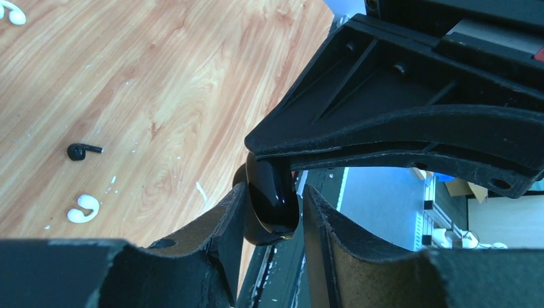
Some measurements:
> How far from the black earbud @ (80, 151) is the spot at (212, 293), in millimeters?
Somewhere around 291 millimeters.
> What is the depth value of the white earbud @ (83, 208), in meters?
0.278 meters from the camera.
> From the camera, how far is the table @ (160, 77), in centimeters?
It's roughly 35.8 centimeters from the lens.
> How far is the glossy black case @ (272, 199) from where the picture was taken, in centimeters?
It's 14.2 centimeters away.
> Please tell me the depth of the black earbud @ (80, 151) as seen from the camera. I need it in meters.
The camera is 0.279 meters from the black earbud @ (80, 151).
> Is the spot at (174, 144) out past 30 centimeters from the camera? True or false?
True
